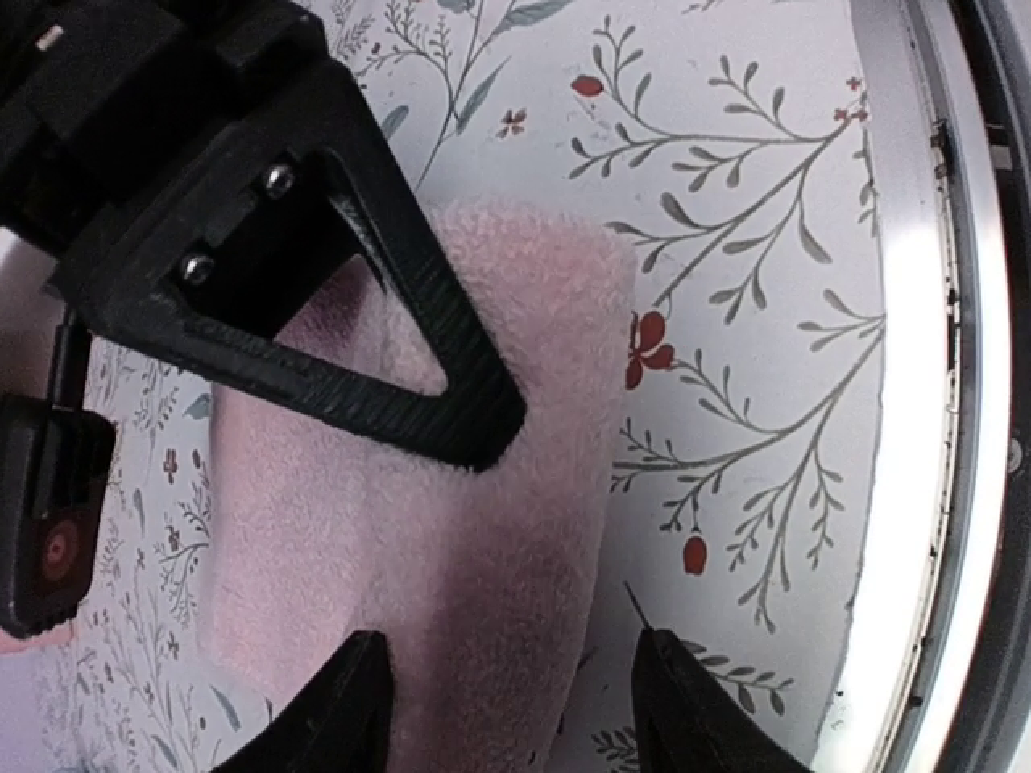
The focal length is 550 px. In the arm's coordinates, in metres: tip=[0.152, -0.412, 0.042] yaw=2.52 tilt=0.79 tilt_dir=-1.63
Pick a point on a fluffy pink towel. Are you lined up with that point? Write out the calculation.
Fluffy pink towel: at (474, 659)
Going straight down, the gripper lands at: (512, 656)
Error right in the picture ≈ -0.005 m
Error up in the picture ≈ 0.000 m
Picture right, in the arm's axes = (cos(yaw), sin(yaw)) = (cos(2.52), sin(2.52)) = (-0.813, 0.582)
Picture up, in the arm's axes = (-sin(yaw), cos(yaw)) = (-0.582, -0.813)
Move = error right · picture right + error up · picture up = -0.005 · (-0.813, 0.582) + 0.000 · (-0.582, -0.813) = (0.004, -0.003) m
New position = tip + move = (0.152, -0.412) + (0.004, -0.003) = (0.156, -0.415) m
Length of the move = √(0.004² + (-0.003)²) = 0.005 m
Lined up (within 0.02 m)? 0.005 < 0.02, so yes
